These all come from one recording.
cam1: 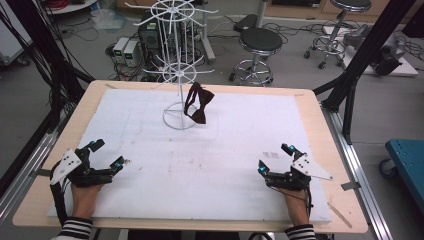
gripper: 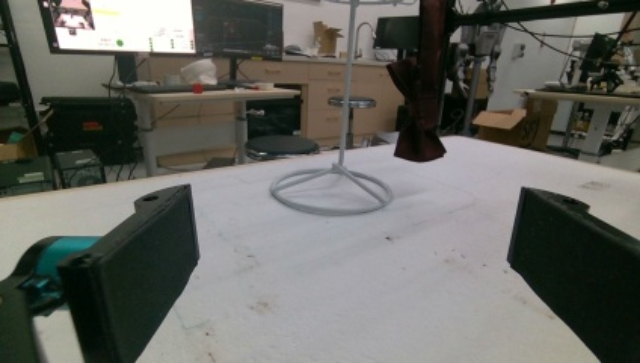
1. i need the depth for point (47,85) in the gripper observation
6.8 feet
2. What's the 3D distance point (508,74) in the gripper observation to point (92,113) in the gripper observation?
12.0 feet
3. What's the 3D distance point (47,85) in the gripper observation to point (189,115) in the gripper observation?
3.5 feet
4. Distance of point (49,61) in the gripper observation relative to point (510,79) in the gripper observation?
12.9 feet
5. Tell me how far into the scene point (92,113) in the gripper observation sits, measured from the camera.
6.2 feet
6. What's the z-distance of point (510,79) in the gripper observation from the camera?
11.1 feet
